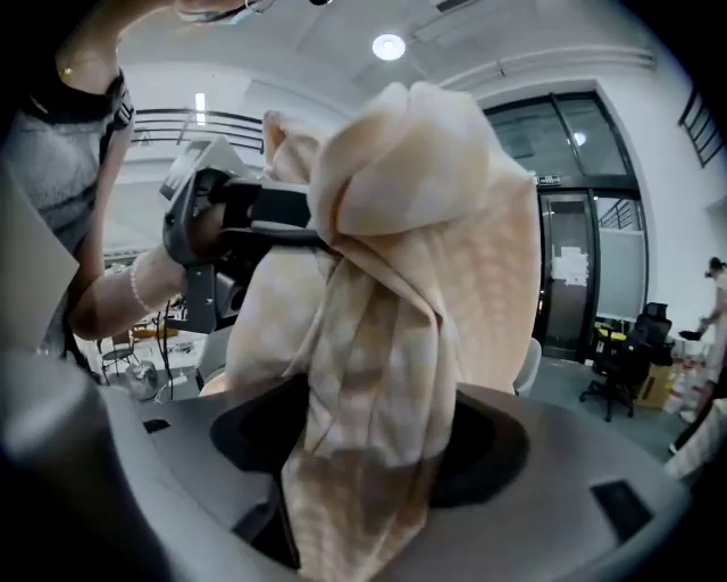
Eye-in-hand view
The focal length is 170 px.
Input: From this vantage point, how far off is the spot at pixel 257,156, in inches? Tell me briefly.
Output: The spot at pixel 257,156 is at a depth of 70.4 in.
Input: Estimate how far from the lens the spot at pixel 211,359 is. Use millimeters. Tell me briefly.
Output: The distance between the lens and the spot at pixel 211,359 is 817 mm.
